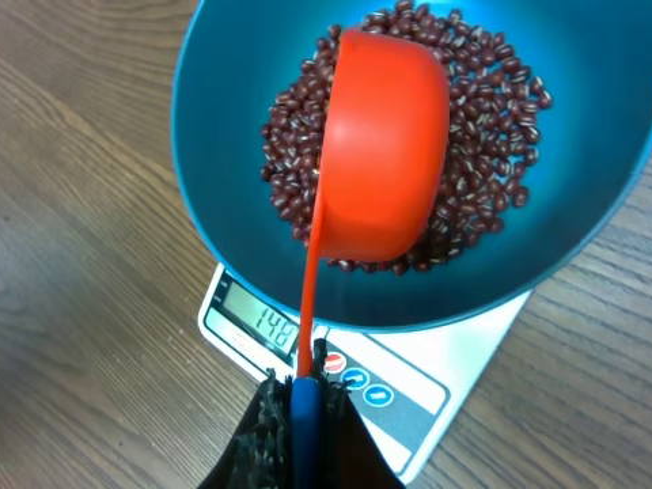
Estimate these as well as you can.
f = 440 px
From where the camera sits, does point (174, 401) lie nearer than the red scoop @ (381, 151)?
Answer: no
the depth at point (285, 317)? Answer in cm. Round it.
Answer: Roughly 24 centimeters from the viewpoint.
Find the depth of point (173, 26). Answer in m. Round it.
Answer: About 0.32 meters.
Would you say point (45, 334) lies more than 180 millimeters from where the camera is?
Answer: yes
